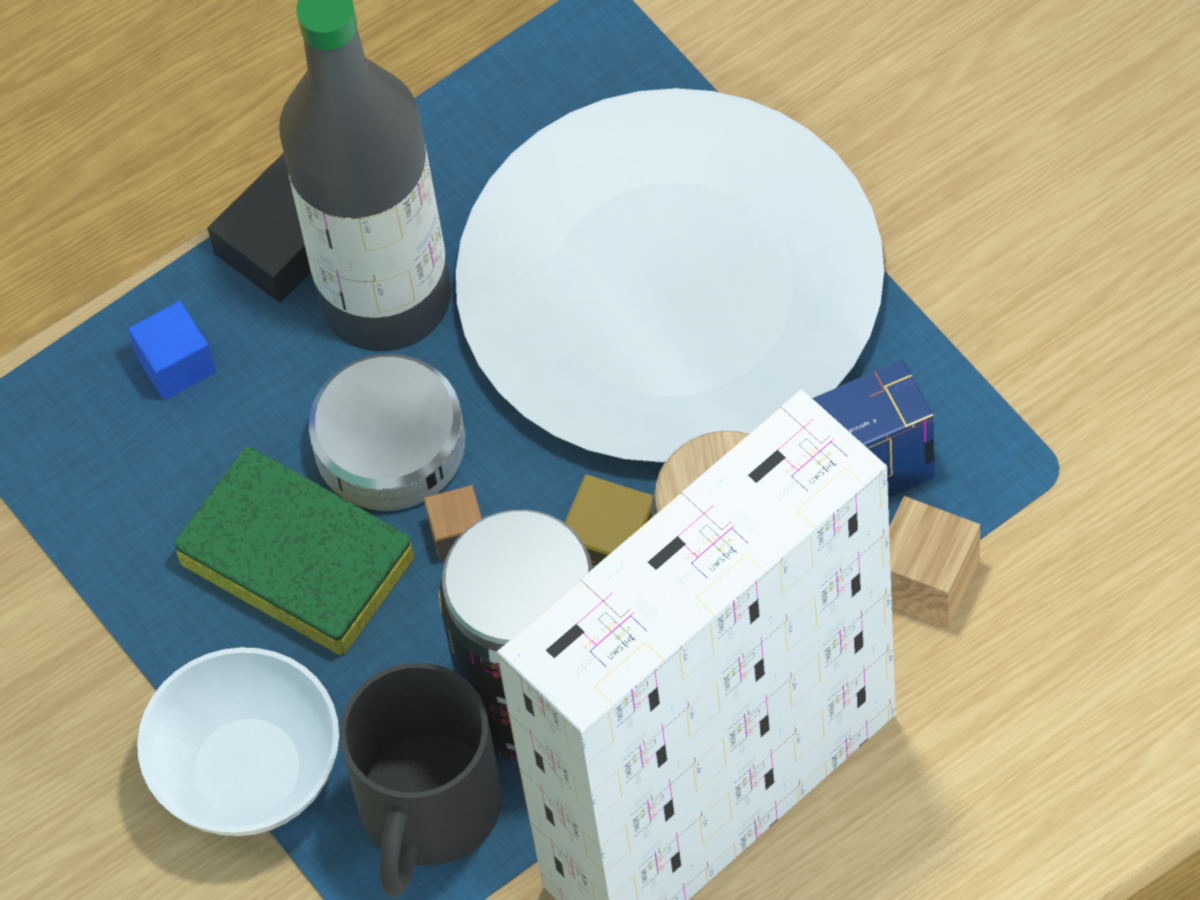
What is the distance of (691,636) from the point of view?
8.048 feet

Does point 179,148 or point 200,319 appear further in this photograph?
point 179,148

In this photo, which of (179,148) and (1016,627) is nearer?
(1016,627)

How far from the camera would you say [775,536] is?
2474mm

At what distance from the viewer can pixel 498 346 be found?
9.352 ft

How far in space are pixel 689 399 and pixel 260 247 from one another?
26.0cm

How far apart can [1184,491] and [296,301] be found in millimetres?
516

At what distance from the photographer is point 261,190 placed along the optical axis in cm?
289.3

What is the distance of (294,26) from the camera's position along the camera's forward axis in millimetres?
3902

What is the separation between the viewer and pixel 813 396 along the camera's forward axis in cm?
281.8

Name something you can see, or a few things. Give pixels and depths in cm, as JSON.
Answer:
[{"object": "block", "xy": [931, 560], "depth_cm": 274.1}, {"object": "box", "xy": [708, 666], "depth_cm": 249.7}]

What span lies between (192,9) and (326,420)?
1.157 meters

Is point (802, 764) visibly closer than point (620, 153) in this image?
Yes

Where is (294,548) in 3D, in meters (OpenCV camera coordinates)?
(-0.168, 0.054, 2.792)

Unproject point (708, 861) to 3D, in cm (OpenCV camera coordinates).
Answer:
(5.8, 21.8, 268.8)

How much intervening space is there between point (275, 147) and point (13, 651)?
1.106m

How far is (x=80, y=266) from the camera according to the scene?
3.815 metres

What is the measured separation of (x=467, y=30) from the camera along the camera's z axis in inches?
153.15
